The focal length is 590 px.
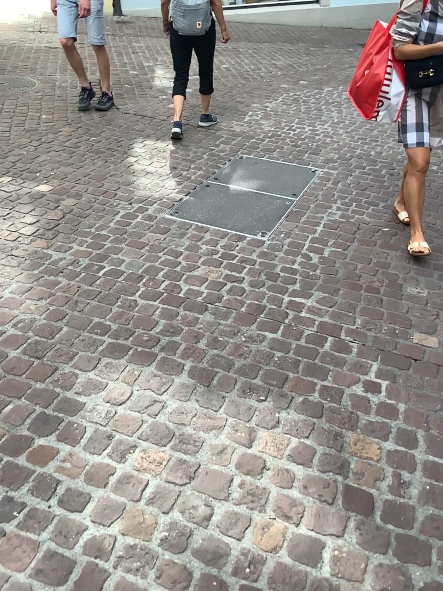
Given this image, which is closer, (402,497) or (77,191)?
(402,497)

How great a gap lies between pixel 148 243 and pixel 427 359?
59.4 inches

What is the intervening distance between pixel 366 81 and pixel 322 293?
1.18 m

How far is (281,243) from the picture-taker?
3.21 m

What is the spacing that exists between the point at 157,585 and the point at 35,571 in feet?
1.03

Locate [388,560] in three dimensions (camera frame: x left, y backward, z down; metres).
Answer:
(-0.45, -1.61, 0.71)

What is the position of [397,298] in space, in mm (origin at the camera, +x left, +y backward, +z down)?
(-820, -2769, 15)

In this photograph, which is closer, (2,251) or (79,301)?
(79,301)

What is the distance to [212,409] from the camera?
2.07 m

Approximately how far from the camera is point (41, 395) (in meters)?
2.06

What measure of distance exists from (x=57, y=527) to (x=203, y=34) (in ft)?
12.6

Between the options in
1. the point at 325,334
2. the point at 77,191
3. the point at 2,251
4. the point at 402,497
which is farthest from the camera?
the point at 77,191

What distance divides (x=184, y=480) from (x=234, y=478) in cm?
15

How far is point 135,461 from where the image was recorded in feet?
6.04

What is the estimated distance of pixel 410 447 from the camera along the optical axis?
196 cm

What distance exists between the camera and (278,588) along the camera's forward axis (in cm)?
152

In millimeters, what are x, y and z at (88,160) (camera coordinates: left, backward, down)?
(934, -4066, -943)

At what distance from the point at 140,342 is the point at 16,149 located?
249 cm

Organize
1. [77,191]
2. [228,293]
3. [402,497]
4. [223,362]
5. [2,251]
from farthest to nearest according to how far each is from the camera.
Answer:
[77,191] → [2,251] → [228,293] → [223,362] → [402,497]

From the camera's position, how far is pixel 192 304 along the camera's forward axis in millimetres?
2624

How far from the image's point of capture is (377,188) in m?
3.98

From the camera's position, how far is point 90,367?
2.21 m

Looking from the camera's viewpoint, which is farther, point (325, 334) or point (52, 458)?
point (325, 334)
